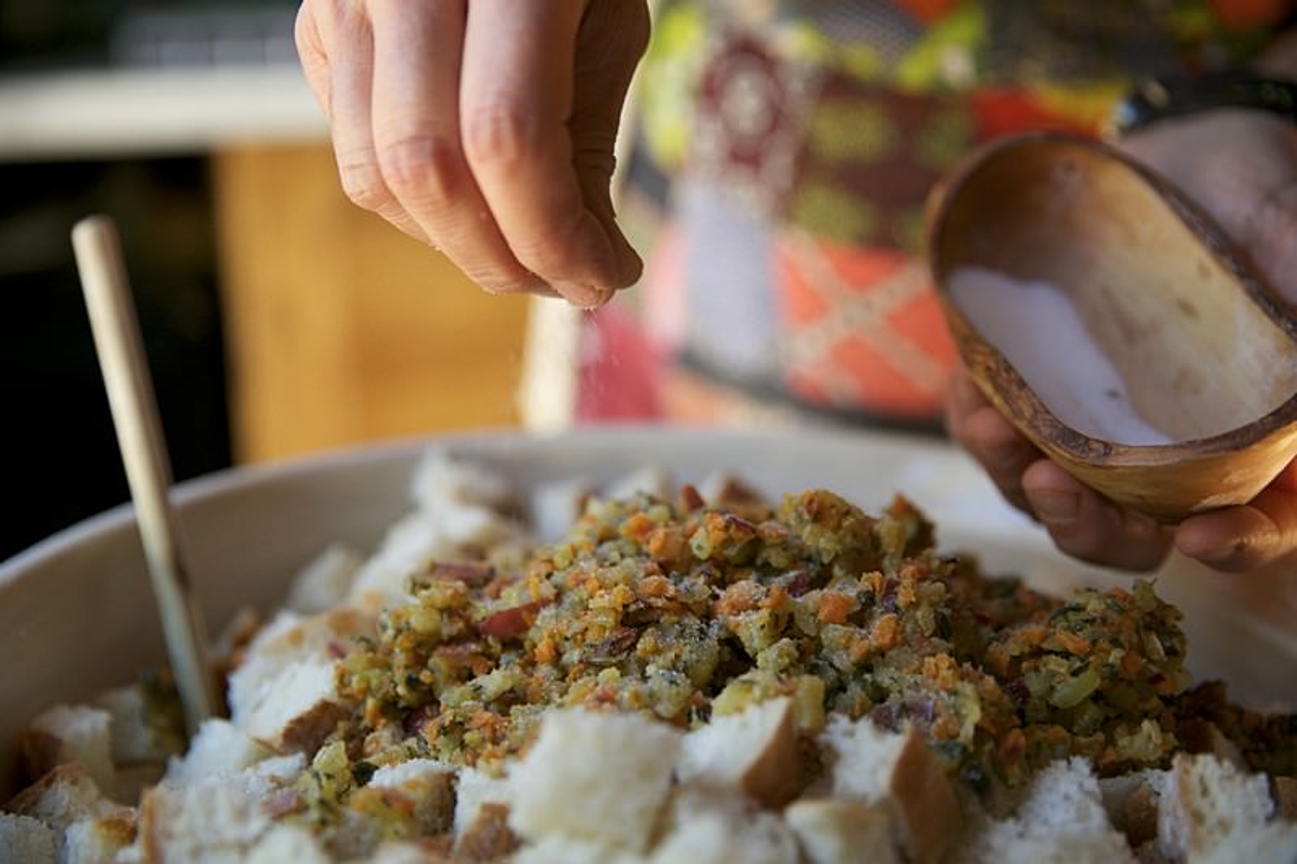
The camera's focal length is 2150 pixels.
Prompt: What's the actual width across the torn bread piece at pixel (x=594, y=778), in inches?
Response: 1.3 in

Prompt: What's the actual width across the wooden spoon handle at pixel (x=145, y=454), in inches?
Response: 0.4 in

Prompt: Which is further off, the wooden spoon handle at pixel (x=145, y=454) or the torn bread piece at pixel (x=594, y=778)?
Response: The wooden spoon handle

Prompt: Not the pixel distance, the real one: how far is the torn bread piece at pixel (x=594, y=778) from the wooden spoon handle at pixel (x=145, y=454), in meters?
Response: 0.188 m

